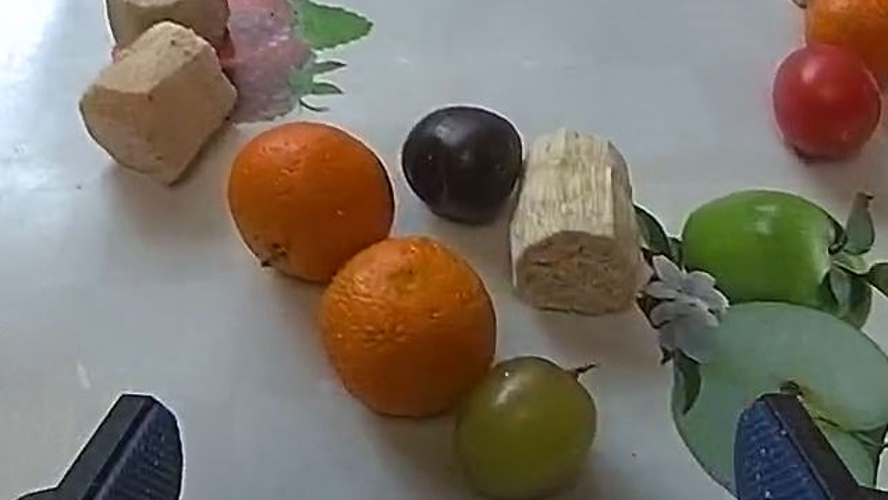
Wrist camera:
Operator: The green fruit @ column 525, row 428 doesn't move. Which direction in the frame, up or down, does the orange @ column 409, row 327 have to travel to reach it?
Robot: Down.
Operator: Would a person carrying the orange @ column 409, row 327 over to the red tomato @ column 827, row 100 have to move it toward the right or the left side of the photo?
Robot: Right.
Operator: quick one: does the red tomato @ column 827, row 100 move right or left to get to the green fruit @ column 525, row 428?
Robot: Left.
Operator: Up or down in the image: which way must the green fruit @ column 525, row 428 move to reach the red tomato @ column 827, row 100?
Robot: Up.
Operator: Is the width of the orange @ column 409, row 327 over 0.01 m? (Y/N)
Robot: Y.
